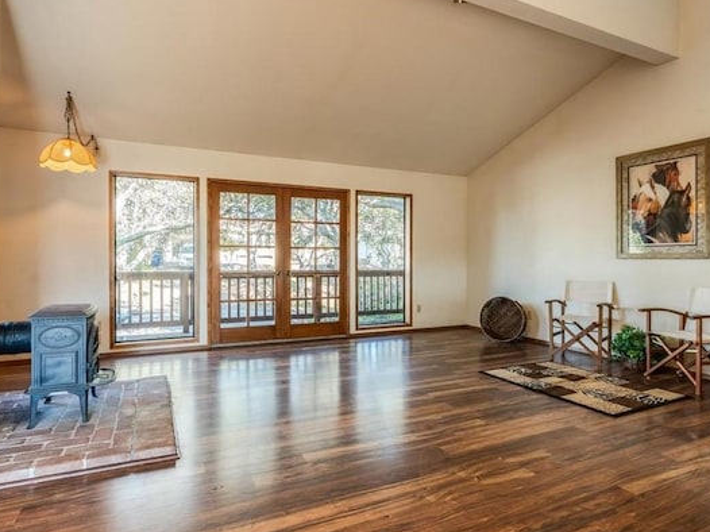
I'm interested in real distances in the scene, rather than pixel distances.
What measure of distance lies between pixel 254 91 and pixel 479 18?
2385 millimetres

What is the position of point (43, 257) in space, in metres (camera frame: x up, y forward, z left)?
(0.10, 4.84, 3.46)

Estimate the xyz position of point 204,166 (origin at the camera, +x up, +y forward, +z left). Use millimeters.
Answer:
(1267, 5519, 1918)

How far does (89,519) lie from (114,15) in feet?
12.0

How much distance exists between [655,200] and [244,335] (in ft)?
16.7

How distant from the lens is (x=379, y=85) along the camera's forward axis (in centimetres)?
482

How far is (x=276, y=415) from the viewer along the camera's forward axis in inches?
126

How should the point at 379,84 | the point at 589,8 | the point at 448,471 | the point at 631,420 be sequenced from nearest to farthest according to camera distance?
the point at 448,471, the point at 631,420, the point at 589,8, the point at 379,84

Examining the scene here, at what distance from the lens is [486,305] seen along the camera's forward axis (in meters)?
6.34

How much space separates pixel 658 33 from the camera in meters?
4.17

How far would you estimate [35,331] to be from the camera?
278cm

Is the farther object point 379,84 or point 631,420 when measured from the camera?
point 379,84

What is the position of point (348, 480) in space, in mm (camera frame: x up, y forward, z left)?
(-1122, 2266, 31)

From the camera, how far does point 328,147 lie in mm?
5850

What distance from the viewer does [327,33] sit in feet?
13.2

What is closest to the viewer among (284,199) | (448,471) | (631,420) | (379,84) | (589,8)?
(448,471)

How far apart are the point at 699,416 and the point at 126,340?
572 cm

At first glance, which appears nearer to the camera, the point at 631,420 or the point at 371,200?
the point at 631,420

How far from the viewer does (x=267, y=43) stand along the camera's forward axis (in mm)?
4044

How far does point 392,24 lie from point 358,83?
0.80 metres

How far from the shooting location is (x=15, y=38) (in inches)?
142

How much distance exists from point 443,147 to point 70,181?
15.6ft

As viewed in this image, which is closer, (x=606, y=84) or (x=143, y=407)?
(x=143, y=407)
